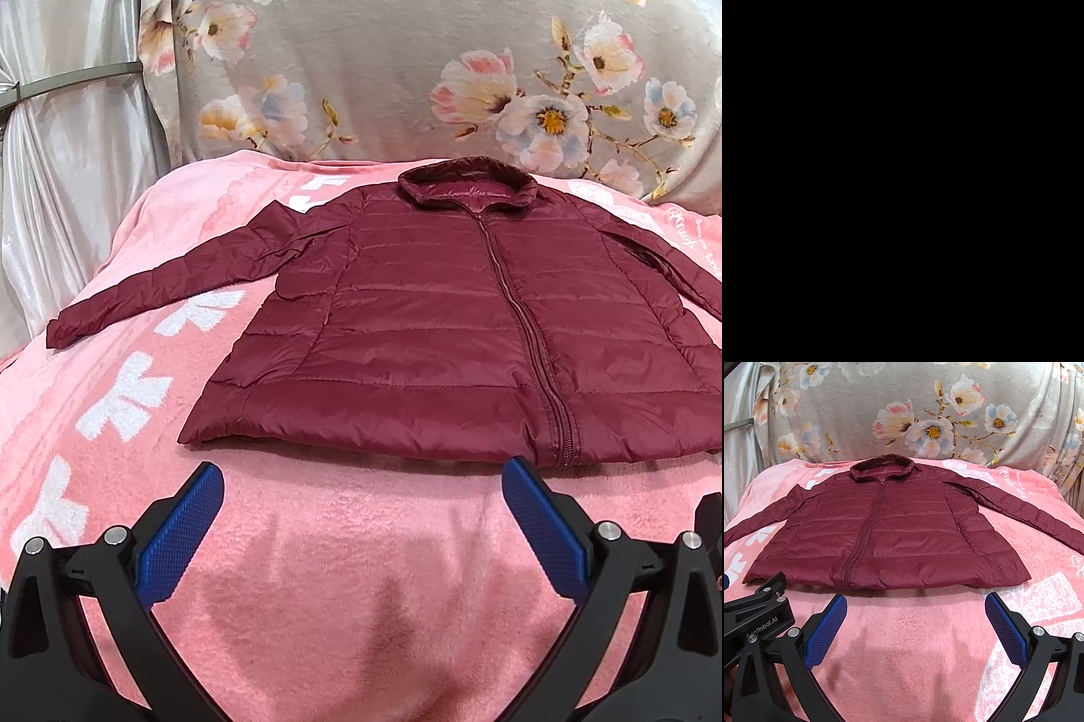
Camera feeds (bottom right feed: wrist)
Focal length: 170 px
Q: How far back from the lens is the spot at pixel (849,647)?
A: ~0.165 m.
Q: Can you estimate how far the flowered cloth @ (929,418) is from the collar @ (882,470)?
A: ~0.311 m.
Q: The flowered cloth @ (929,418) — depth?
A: ~0.576 m.
